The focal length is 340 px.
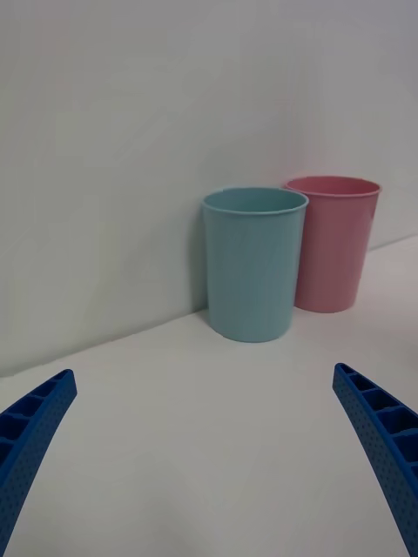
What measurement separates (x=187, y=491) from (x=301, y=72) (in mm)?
645

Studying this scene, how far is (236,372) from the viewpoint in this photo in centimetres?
50.7

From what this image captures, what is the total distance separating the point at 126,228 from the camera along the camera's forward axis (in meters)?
0.535

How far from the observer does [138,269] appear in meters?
0.571

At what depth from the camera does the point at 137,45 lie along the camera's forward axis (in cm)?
44.8

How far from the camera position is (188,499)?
33.5 cm

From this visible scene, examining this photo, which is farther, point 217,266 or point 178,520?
point 217,266

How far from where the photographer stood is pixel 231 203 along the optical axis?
59.8 cm

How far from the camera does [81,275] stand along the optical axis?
52.7cm

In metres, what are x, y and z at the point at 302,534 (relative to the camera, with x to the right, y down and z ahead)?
(0.084, 0.226, 0.301)

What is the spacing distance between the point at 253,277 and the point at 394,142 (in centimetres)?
52.4

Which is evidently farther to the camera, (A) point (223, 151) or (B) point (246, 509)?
(A) point (223, 151)

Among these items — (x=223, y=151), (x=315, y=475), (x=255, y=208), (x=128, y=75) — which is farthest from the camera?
(x=255, y=208)

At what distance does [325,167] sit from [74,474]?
0.665 meters

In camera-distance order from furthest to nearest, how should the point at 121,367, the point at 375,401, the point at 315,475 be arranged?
the point at 121,367 → the point at 315,475 → the point at 375,401

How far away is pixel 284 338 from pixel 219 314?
11.7cm

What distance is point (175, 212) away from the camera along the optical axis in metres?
0.566

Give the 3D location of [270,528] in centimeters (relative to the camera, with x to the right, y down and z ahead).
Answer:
(5.7, 22.5, 30.7)

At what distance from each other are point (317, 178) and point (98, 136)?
419 mm

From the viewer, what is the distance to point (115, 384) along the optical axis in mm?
492

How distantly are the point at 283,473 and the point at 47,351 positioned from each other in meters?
0.395

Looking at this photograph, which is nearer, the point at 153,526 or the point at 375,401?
the point at 375,401

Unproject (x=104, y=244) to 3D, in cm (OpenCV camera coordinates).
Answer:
(-16.0, -5.6, 52.7)
